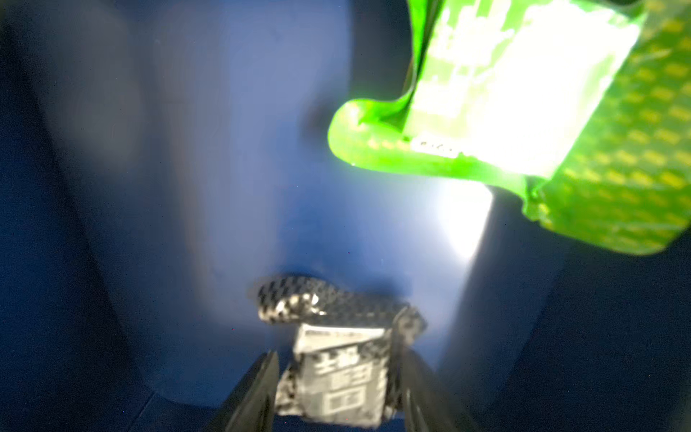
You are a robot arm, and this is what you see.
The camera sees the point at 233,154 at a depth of 8.4 centimeters.
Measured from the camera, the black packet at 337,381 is 8.9 centimeters away.
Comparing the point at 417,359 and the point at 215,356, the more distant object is the point at 215,356.
